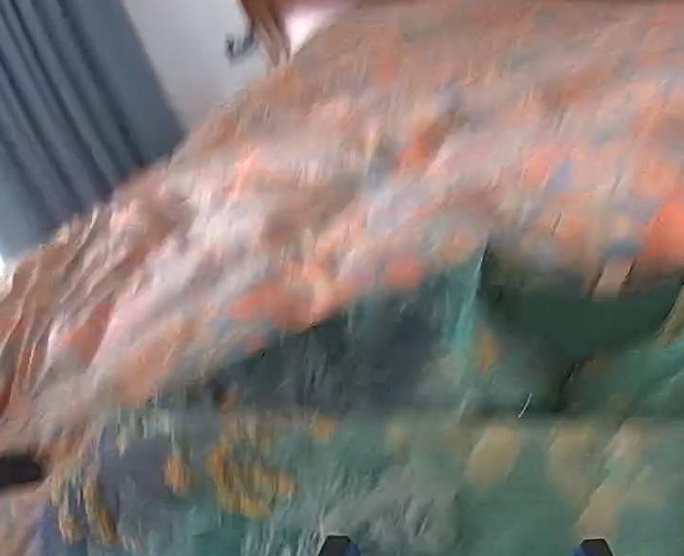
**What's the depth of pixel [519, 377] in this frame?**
about 256 millimetres

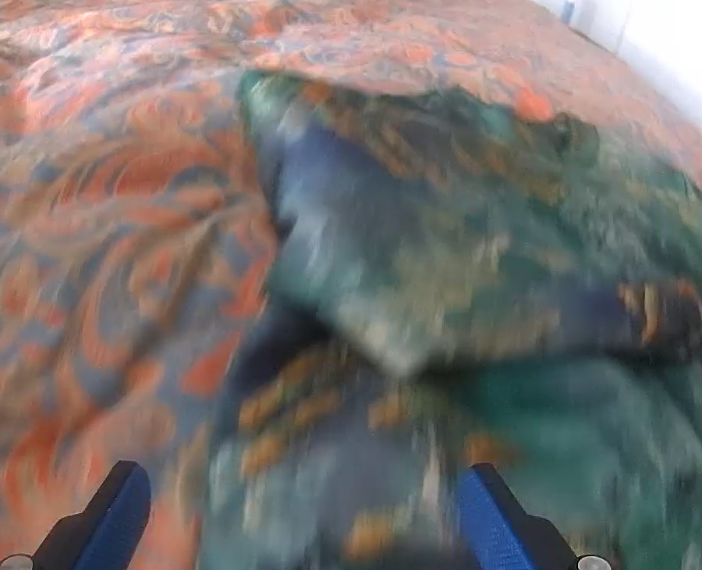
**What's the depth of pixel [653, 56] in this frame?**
about 1784 millimetres

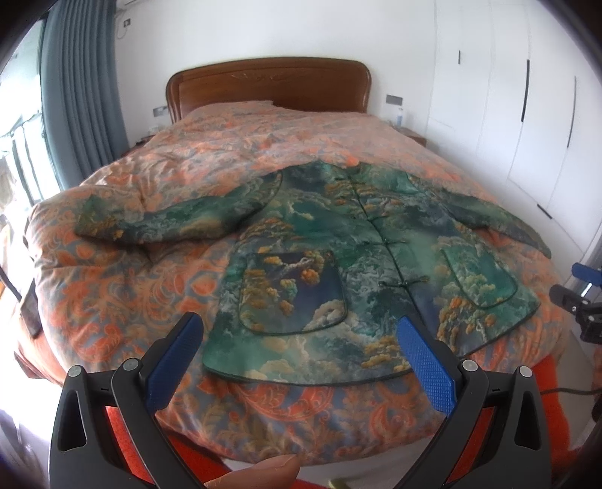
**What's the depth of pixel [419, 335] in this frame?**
about 90 millimetres

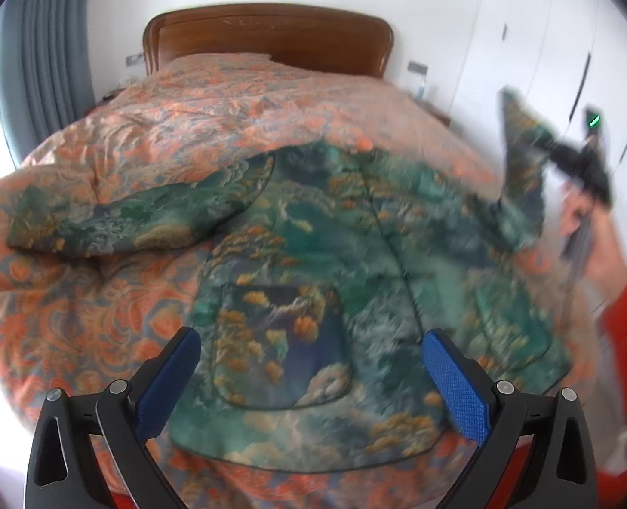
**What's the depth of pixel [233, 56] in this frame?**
about 1199 millimetres

